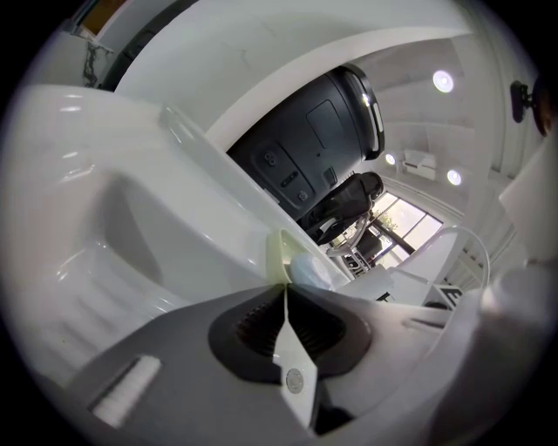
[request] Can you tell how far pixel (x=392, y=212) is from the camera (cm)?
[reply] Roughly 455.1 cm.
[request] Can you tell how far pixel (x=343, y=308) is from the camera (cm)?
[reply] Roughly 6.4 cm.
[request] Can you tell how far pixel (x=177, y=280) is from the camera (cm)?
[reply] Roughly 7.9 cm.
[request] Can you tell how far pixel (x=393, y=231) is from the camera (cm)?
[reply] Roughly 423.0 cm.
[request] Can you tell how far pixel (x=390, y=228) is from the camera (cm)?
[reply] Roughly 438.4 cm.
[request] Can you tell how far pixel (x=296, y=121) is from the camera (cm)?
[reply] Roughly 38.1 cm.
